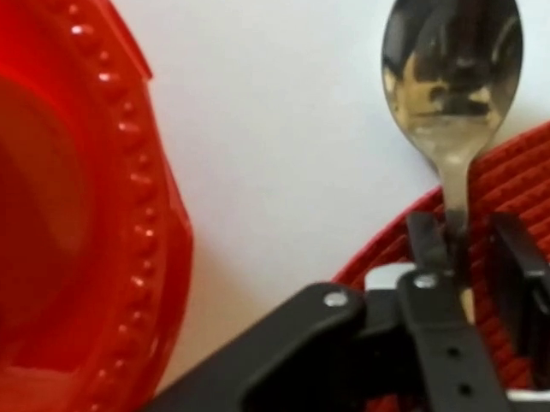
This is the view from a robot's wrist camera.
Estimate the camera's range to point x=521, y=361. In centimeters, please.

13.0

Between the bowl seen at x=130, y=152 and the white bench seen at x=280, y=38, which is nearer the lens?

bowl

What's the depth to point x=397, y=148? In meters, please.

0.171

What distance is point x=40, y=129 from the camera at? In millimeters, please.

180

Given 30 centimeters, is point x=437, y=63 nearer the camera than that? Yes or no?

Yes

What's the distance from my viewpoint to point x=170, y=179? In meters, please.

0.134

